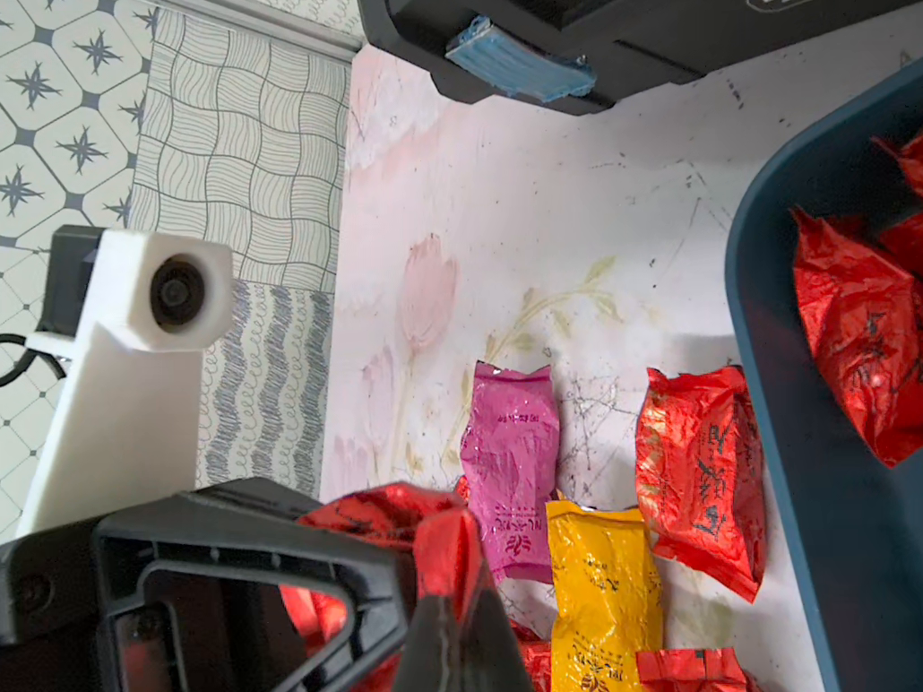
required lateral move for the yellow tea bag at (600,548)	right
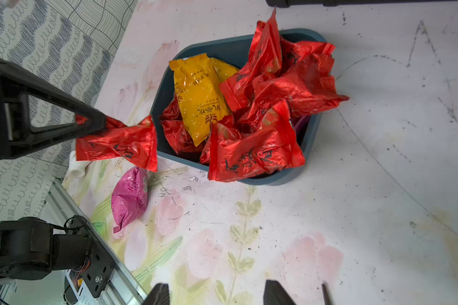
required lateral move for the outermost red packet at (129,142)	left
